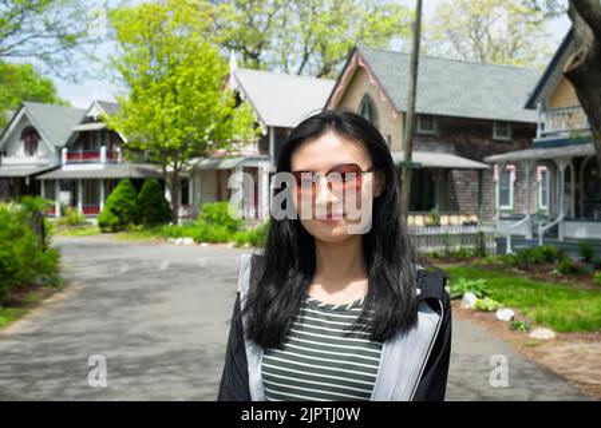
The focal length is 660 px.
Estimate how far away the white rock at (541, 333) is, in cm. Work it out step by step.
Opposite edges: (528, 332), (555, 335)
Actual span ~ 38.2 cm
Span in the image = sqrt((555 - 528)**2 + (335 - 332)**2) = 27 px
Distance from the camera = focal length * actual span / span in the image = 660 * 38.2 / 27 = 933.8 cm
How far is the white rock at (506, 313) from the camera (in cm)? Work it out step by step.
Opposite edges: (495, 314), (515, 314)
Actual span ~ 32.0 cm
Span in the image = 515 - 495 = 20 px
Distance from the camera = focal length * actual span / span in the image = 660 * 32.0 / 20 = 1056.0 cm
